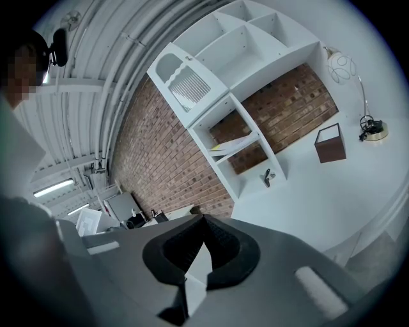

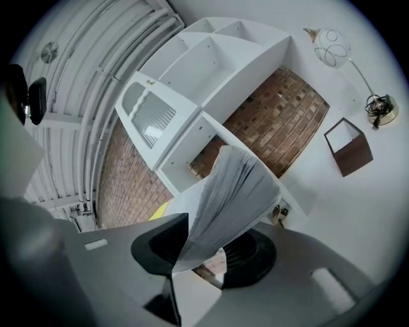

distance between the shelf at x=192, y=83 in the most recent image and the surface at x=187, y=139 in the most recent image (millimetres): 446
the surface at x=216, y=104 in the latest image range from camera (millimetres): 342
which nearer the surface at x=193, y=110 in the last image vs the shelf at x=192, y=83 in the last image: surface at x=193, y=110 in the last image
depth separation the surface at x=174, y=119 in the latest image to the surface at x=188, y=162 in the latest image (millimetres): 214
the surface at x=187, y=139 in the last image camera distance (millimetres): 359
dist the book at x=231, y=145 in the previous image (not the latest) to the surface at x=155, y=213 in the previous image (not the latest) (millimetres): 1830
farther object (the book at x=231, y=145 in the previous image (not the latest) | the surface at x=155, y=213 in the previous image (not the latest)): surface at x=155, y=213 in the previous image (not the latest)
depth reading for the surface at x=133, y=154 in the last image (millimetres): 876
